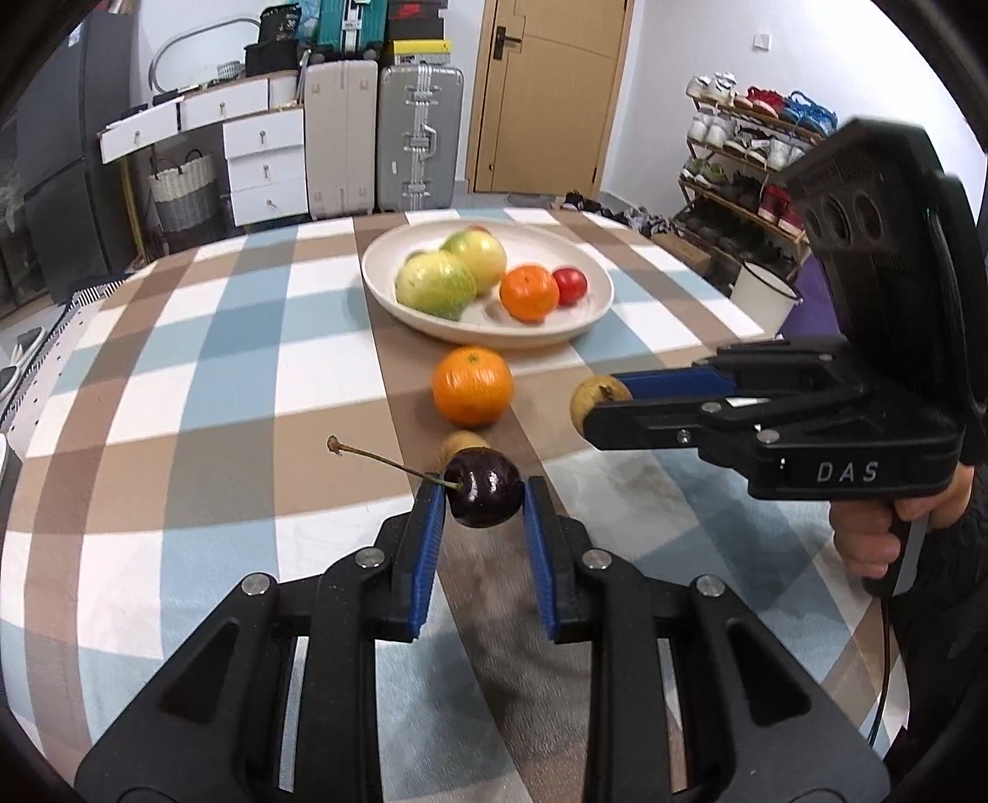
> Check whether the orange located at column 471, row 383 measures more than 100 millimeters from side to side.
No.
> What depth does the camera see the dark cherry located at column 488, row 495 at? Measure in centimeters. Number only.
11.1
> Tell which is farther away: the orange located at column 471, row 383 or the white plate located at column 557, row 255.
white plate
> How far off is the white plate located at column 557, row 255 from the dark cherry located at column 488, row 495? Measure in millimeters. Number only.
285
